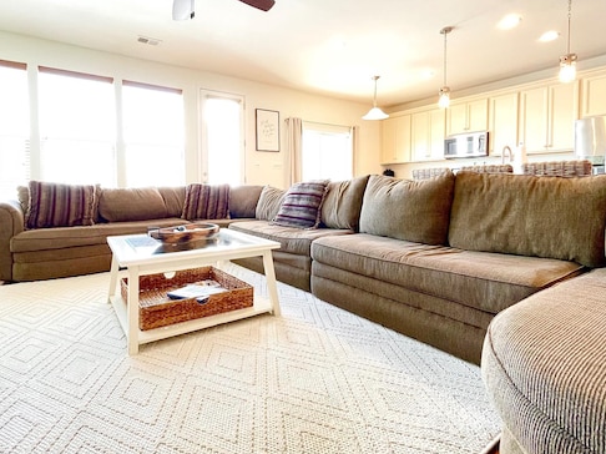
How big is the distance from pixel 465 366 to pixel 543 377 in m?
0.94

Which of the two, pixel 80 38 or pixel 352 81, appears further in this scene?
pixel 352 81

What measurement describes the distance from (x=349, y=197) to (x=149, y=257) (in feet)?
5.42

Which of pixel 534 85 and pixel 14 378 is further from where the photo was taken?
pixel 534 85

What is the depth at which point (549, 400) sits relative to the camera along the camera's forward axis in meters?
0.66

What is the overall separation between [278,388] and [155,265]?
0.80 m

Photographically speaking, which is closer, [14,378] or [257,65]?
[14,378]

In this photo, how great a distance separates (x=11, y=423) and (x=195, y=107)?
4209 mm

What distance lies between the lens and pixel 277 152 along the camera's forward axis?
5350 millimetres

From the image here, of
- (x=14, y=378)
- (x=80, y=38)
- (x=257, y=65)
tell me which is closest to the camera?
(x=14, y=378)

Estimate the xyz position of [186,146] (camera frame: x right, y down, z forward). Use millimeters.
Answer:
(-1738, -1194, 4394)

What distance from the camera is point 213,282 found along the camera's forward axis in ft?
6.82

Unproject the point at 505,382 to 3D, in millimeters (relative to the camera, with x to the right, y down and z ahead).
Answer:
(435, 334, 780)

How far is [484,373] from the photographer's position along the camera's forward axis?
0.89 metres

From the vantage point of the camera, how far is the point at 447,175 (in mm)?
2089

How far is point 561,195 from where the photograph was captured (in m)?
1.69

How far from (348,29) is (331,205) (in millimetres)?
2025

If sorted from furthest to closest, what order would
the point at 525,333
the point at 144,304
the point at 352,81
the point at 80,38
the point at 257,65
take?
the point at 352,81 → the point at 257,65 → the point at 80,38 → the point at 144,304 → the point at 525,333

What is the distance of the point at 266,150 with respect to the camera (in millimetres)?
5206

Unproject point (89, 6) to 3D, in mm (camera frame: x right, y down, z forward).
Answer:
(-2033, -2089, 2608)

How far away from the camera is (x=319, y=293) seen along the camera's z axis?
2.24 meters

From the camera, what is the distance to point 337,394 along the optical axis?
1.29 m

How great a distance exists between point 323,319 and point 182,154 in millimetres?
3507
